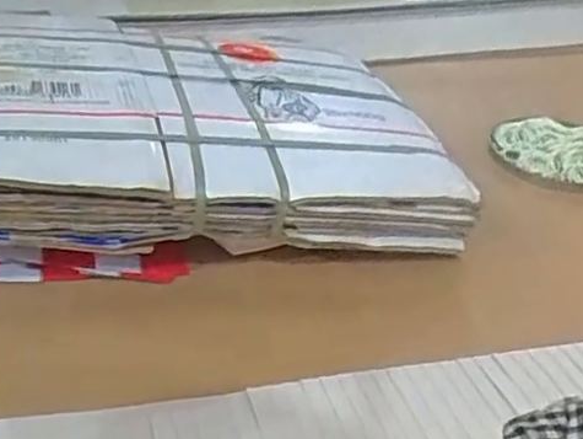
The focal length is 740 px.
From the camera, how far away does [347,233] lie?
2.227 ft

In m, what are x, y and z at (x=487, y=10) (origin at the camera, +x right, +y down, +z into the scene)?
(0.339, -0.362, 1.318)

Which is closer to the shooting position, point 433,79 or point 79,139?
point 79,139

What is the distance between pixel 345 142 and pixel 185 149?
16.2 cm

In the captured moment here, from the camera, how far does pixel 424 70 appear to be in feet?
3.633

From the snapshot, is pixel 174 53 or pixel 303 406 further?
pixel 174 53

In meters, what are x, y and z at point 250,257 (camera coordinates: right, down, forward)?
(-0.038, 0.036, 0.699)

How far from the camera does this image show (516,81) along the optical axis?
1108 mm

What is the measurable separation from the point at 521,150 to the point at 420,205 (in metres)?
0.282

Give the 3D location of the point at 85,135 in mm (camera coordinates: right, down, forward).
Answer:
(-172, -70, 609)

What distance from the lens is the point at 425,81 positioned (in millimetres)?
1072

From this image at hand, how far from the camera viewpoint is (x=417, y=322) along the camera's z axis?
691 mm

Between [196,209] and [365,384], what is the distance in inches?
7.68

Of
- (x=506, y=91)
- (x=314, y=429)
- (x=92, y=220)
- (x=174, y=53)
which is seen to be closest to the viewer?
(x=314, y=429)

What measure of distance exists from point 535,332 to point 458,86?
0.463 meters

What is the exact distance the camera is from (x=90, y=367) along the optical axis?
0.603m

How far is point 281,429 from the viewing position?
52.6 cm

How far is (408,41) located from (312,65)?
373mm

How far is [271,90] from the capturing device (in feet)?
2.519

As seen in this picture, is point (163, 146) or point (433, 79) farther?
point (433, 79)

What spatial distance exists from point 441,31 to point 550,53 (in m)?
0.174

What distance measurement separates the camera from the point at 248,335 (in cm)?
66.1

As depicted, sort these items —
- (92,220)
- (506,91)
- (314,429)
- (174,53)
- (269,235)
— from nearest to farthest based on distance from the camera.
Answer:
(314,429) < (92,220) < (269,235) < (174,53) < (506,91)
